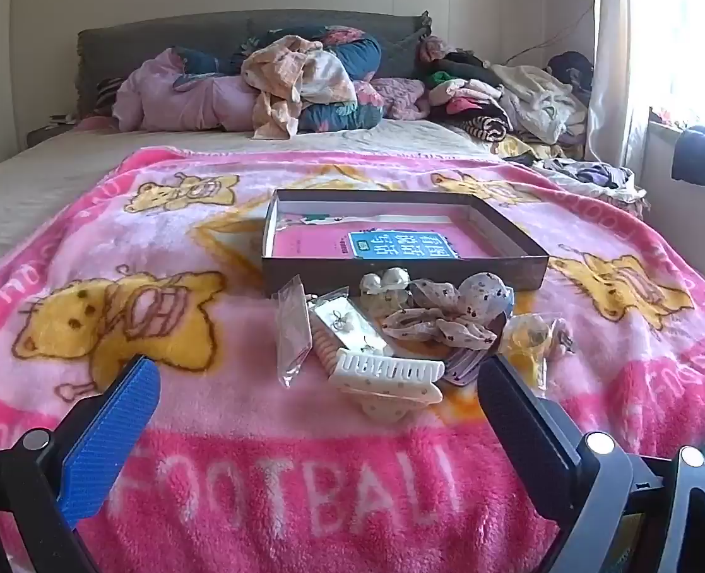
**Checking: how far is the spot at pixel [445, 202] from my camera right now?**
About 57.3 centimetres.

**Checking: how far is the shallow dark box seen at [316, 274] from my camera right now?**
About 35.1 centimetres.

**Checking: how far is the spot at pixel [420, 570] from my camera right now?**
About 17.8 centimetres.

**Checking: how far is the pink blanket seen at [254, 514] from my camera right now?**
About 19.2 centimetres.

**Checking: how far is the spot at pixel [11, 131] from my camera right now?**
About 183.8 centimetres.

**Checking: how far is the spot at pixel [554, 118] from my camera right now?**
About 160.2 centimetres.

